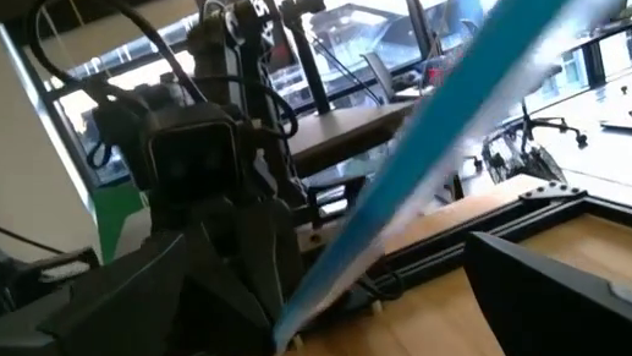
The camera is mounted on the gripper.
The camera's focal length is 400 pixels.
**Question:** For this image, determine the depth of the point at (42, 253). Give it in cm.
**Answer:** 46.2 cm

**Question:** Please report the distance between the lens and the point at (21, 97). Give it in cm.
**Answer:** 233.3 cm

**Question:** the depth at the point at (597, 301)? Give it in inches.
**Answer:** 2.7 in

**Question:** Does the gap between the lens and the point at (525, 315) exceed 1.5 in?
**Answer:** yes

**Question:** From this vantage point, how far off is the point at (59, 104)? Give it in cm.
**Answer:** 264.4 cm

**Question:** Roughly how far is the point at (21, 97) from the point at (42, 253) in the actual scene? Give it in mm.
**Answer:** 2463 mm

